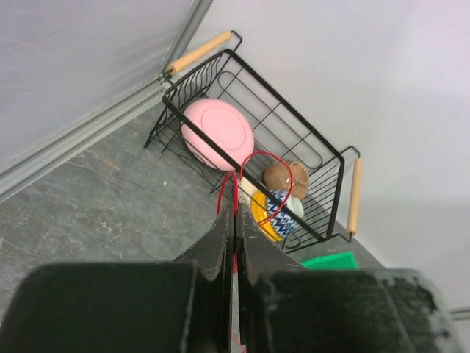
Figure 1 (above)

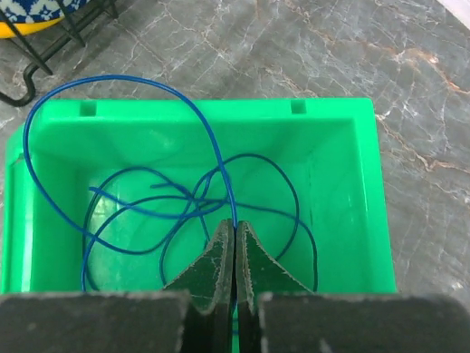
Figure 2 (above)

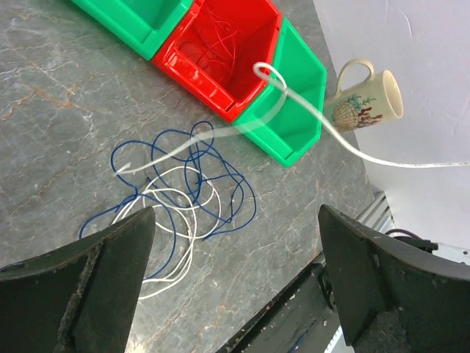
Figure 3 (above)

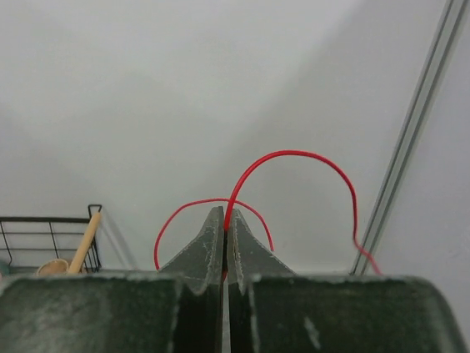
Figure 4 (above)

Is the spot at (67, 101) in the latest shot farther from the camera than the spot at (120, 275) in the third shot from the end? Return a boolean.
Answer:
True
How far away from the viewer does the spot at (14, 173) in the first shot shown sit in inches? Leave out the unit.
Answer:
18.1
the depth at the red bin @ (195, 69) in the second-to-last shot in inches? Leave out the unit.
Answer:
12.7
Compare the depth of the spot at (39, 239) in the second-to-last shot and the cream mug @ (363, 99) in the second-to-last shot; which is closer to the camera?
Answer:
spot at (39, 239) in the second-to-last shot
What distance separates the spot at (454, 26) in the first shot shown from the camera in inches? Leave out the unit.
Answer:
21.1
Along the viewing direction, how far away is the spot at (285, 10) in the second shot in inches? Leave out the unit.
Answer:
10.1
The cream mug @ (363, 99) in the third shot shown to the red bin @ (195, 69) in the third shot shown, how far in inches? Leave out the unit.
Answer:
13.4
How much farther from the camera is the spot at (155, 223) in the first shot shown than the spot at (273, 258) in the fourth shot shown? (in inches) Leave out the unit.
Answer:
17.9
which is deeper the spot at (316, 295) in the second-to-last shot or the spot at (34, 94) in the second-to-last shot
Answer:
spot at (316, 295) in the second-to-last shot
